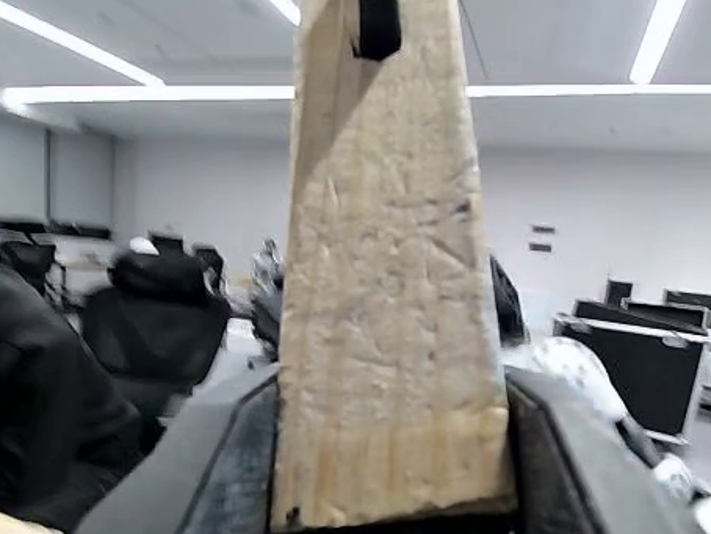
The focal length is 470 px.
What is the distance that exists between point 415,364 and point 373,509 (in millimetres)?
25

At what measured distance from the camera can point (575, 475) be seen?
56 millimetres

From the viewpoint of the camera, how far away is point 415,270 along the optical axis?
90 mm

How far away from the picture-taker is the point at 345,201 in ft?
0.326

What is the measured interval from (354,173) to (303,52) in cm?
3.6

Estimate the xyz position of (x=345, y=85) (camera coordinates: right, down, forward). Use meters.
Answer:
(-0.002, -0.039, 0.110)

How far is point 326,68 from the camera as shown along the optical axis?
113 millimetres

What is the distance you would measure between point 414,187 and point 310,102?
0.104ft

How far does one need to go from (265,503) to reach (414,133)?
7.7cm

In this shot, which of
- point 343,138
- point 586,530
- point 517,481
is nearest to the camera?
point 586,530

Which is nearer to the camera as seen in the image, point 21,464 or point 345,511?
point 345,511

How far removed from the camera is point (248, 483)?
68 mm

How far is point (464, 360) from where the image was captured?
0.081 metres

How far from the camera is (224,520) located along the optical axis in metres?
0.060

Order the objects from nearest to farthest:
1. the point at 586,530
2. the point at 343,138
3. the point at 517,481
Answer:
the point at 586,530, the point at 517,481, the point at 343,138

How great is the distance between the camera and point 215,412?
0.072 metres

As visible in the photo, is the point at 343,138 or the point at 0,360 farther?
the point at 0,360

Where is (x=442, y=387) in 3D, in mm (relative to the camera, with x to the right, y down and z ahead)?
(15, 21, 79)

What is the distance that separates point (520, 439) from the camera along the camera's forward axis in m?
0.072

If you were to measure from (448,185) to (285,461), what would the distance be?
0.200 ft

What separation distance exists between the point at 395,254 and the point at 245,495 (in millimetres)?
50

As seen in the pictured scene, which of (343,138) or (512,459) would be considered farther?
(343,138)

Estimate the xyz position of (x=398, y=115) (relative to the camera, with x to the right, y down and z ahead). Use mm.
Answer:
(9, -31, 105)
